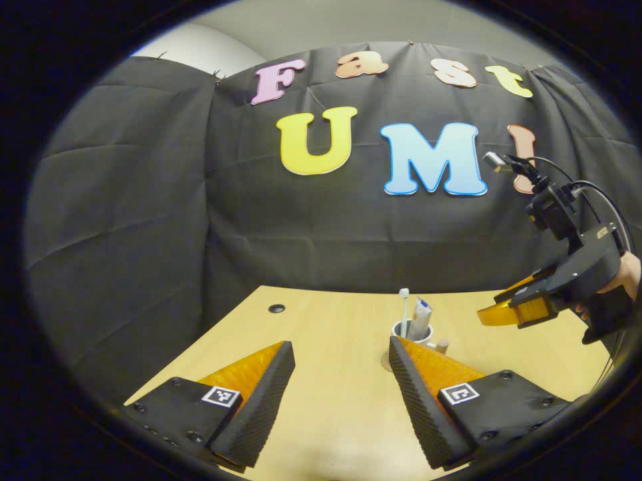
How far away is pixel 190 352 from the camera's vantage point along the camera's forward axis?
1.447ft

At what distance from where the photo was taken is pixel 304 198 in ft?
2.861

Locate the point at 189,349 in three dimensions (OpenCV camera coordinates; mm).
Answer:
(-389, 348, 452)

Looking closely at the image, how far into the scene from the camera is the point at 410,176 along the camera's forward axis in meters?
0.719

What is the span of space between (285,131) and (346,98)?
32.2cm

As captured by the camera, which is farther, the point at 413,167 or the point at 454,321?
the point at 413,167

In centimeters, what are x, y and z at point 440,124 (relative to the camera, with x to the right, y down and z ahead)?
(45.7, -53.3, 63.3)

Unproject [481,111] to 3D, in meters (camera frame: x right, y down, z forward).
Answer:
(0.655, -0.635, 0.543)

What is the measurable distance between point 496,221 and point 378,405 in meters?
0.809

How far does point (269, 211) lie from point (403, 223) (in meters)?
0.573

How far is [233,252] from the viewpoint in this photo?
1045 mm

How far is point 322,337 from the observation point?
539 mm

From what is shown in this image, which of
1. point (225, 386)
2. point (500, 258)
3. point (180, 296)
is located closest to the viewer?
point (225, 386)

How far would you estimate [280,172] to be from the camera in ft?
2.898

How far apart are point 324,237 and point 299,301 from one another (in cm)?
31.1

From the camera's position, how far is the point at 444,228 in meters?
0.709

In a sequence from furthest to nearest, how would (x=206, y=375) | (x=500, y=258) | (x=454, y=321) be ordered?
(x=500, y=258) > (x=454, y=321) > (x=206, y=375)

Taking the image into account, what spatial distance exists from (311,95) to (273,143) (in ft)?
1.072

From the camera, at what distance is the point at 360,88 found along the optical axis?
2.318ft

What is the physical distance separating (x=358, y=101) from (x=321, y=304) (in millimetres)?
948

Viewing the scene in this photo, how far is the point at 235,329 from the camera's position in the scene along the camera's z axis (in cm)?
57.6

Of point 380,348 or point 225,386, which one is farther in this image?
point 380,348

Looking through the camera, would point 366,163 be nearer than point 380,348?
No
